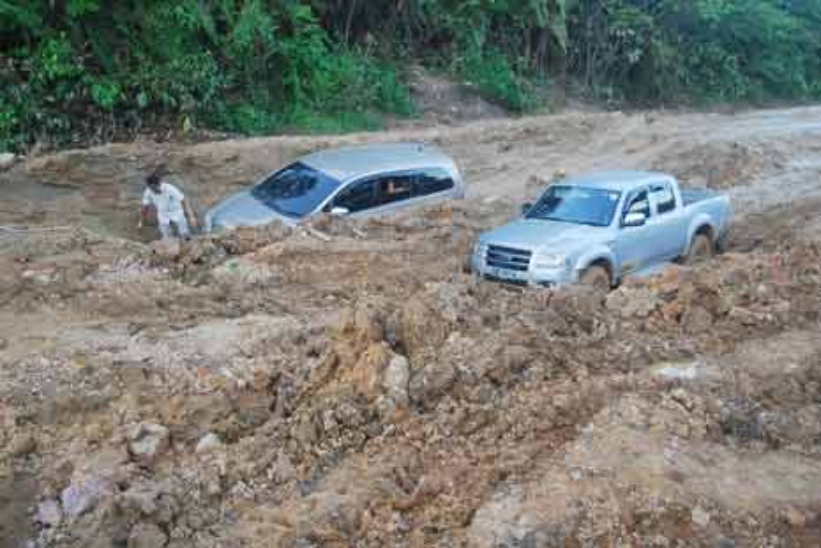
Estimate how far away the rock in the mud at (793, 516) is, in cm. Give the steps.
Edges: (781, 516), (809, 516)
Physical size ≈ 19.1 cm
Size in pixels = 809 - 781 = 28 px
Focal length ≈ 890 px
Distance from the camera = focal length × physical size / size in pixels = 890 × 19.1 / 28 = 607.1 cm
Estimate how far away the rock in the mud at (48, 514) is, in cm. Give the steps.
Edges: (49, 499), (49, 526)
Physical size ≈ 19.1 cm
Size in pixels = 526 - 499 = 27 px
Distance from the camera = focal length × physical size / size in pixels = 890 × 19.1 / 27 = 629.6 cm
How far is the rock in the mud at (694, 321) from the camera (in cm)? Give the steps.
Edges: (679, 320), (713, 320)
Physical size ≈ 34.6 cm
Size in pixels = 713 - 679 = 34 px
Distance from the camera = focal length × physical size / size in pixels = 890 × 34.6 / 34 = 905.7 cm
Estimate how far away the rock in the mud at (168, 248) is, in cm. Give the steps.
Edges: (152, 249), (181, 249)
Physical size ≈ 36.3 cm
Size in pixels = 181 - 152 = 29 px
Distance from the camera = focal length × physical size / size in pixels = 890 × 36.3 / 29 = 1114.0 cm
